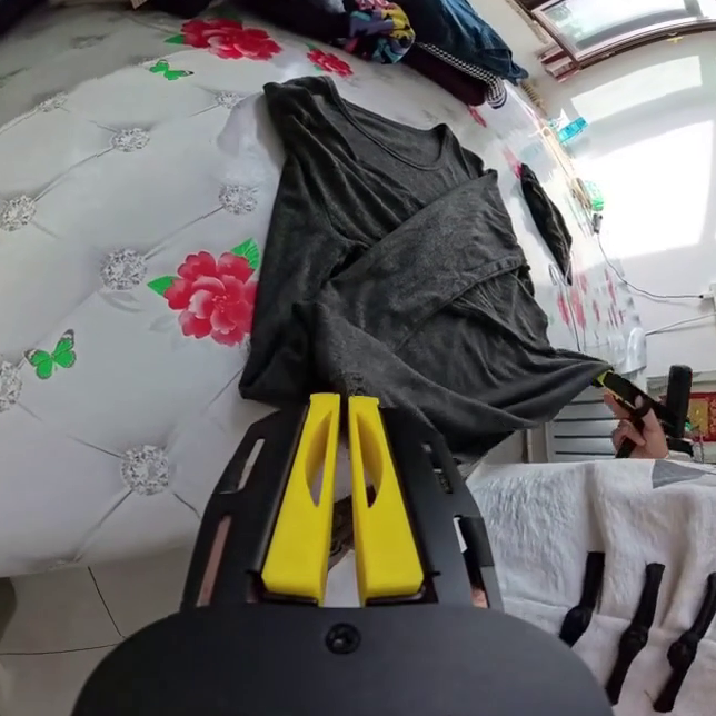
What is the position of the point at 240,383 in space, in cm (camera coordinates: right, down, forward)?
(-8.9, 1.8, 22.6)

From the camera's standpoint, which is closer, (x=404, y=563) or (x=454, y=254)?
(x=404, y=563)

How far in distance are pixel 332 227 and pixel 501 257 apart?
1.090 feet

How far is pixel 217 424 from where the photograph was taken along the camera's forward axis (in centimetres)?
21.0

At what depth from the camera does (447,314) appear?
1.252 feet

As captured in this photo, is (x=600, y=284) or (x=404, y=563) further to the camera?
(x=600, y=284)

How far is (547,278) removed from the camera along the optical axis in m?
0.67

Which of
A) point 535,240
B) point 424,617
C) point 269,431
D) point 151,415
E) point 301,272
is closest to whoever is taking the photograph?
point 424,617

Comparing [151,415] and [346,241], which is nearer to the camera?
[151,415]

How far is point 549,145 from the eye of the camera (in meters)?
1.30

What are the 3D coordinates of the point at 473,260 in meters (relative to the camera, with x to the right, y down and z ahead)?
(0.167, -0.145, 0.433)

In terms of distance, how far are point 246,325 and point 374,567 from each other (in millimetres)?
218

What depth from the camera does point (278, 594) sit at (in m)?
0.05

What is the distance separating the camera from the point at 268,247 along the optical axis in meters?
0.27

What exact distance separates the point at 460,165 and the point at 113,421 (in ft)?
2.08

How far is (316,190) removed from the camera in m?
0.29

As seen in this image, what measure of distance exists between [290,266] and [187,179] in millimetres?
129

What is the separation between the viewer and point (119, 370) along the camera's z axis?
180 mm

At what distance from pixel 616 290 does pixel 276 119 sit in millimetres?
2010

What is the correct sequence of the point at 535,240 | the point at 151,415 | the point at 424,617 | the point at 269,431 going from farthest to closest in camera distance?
the point at 535,240
the point at 151,415
the point at 269,431
the point at 424,617

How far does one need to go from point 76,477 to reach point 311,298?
9.01 inches

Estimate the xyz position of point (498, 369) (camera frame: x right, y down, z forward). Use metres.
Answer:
(0.200, 0.013, 0.420)

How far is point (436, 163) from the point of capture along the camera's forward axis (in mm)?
455
